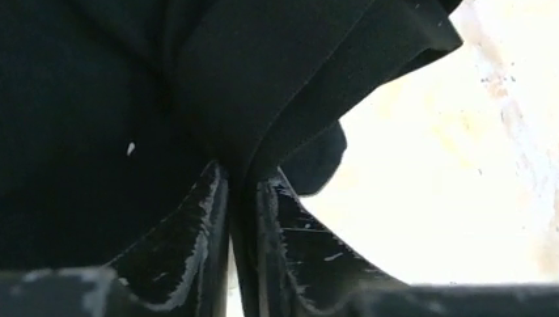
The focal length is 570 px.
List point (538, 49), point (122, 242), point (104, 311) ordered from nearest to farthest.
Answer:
point (104, 311)
point (122, 242)
point (538, 49)

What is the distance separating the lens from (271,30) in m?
0.138

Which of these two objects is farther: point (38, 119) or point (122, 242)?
point (122, 242)

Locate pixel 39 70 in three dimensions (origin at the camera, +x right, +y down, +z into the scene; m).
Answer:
(-0.062, -0.023, 0.141)

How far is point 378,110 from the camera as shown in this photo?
0.230 meters

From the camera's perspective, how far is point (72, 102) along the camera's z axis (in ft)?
0.477

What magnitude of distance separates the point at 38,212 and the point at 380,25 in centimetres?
10.3

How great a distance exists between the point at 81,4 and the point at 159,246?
8.5 centimetres

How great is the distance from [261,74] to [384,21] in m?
0.035

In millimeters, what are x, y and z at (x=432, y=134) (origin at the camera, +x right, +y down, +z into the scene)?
(64, -11, 243)

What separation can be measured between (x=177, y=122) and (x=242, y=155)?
0.035 metres

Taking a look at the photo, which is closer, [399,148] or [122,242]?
[122,242]

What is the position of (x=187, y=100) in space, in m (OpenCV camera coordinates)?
(-0.025, -0.016, 0.150)

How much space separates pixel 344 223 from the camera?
8.41 inches

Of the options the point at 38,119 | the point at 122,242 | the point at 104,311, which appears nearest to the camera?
the point at 104,311

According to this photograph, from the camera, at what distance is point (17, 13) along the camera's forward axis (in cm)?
14.2

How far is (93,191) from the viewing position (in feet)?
0.513

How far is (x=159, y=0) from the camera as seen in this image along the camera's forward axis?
0.515ft

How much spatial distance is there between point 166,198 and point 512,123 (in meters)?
0.178

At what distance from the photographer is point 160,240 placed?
9.4 cm

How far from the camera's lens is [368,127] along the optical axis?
226mm

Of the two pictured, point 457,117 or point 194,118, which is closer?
point 194,118

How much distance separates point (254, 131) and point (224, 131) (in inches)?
0.41
